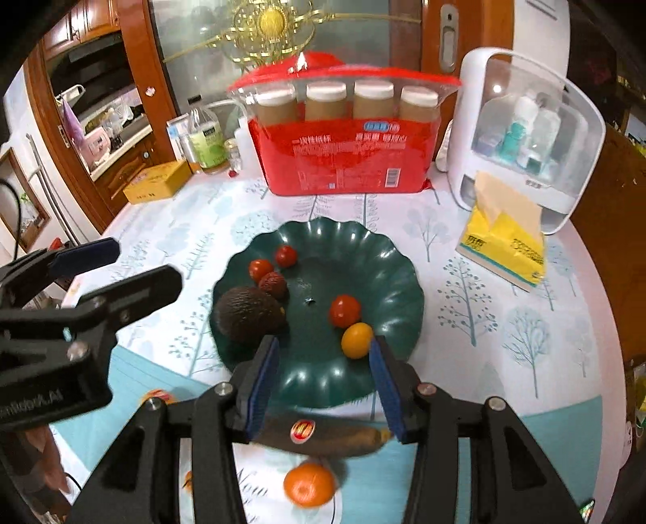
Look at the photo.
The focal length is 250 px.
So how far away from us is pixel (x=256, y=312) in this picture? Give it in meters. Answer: About 0.225 m.
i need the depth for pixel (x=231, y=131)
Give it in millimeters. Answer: Roughly 449 mm from the viewpoint.
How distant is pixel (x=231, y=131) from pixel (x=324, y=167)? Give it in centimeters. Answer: Approximately 27.6 cm.
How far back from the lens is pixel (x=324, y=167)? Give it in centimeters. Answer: 35.1 cm from the camera.
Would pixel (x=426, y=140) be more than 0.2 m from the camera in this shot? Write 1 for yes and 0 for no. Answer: 1
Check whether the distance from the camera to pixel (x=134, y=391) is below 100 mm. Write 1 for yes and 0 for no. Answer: 0
